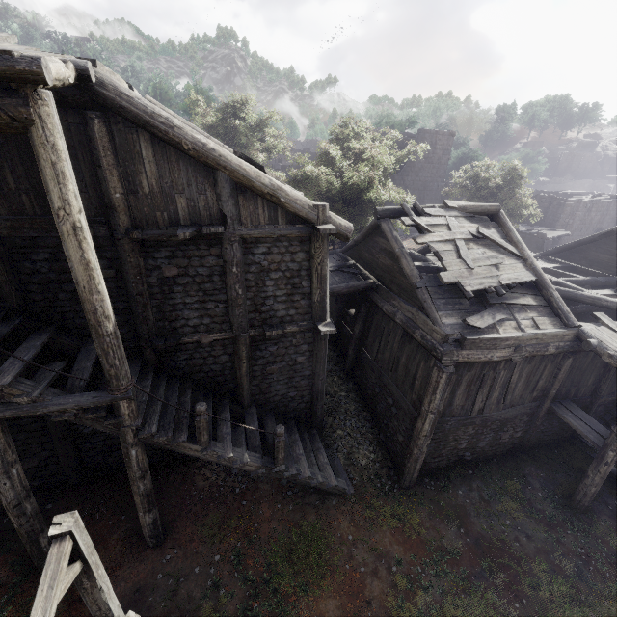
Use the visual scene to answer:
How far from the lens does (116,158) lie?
21.3 feet

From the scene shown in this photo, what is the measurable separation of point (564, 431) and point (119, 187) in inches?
666

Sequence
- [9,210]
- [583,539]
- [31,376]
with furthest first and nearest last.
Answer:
[583,539], [31,376], [9,210]

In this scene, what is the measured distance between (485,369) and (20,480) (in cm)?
1202

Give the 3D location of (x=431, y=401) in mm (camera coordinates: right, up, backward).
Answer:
(3630, -2747, -9109)

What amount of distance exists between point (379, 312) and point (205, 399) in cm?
707

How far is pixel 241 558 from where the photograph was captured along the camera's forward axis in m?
8.26

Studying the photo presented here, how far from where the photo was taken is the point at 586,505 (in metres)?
9.88

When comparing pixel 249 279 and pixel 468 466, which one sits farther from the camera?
pixel 468 466

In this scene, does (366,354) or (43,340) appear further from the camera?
(366,354)

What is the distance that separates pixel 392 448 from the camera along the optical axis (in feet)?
36.0

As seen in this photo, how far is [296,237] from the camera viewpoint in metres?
8.38

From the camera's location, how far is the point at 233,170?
23.4 feet

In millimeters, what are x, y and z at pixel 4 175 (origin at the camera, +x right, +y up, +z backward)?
(-6016, 2622, -6102)

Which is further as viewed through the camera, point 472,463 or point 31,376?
point 472,463

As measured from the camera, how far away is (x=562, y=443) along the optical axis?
12.1 metres

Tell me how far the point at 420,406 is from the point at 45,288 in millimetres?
10505

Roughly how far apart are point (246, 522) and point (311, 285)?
7.22 meters

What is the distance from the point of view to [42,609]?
145 inches

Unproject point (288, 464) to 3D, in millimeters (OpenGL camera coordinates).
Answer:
(-579, -4558, -9031)

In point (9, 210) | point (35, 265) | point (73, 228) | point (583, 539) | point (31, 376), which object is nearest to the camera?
point (73, 228)

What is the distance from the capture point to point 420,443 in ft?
31.4

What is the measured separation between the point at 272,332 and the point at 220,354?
1.74m
